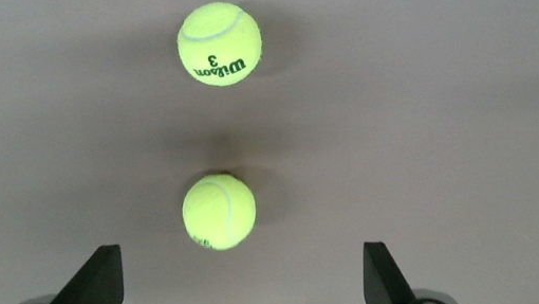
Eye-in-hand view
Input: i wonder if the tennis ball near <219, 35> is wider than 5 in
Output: no
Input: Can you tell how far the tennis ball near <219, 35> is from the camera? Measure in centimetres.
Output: 30.5 cm
